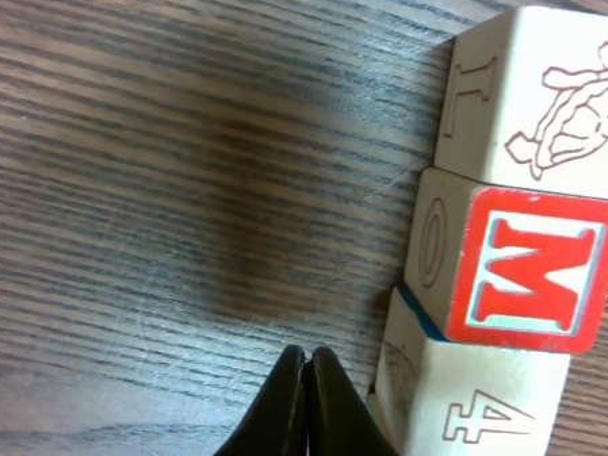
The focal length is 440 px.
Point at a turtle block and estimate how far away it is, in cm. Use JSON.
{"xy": [561, 75], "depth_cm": 7.4}
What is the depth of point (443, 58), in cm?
10.1
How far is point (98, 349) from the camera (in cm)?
11.2
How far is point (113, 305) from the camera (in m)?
0.110
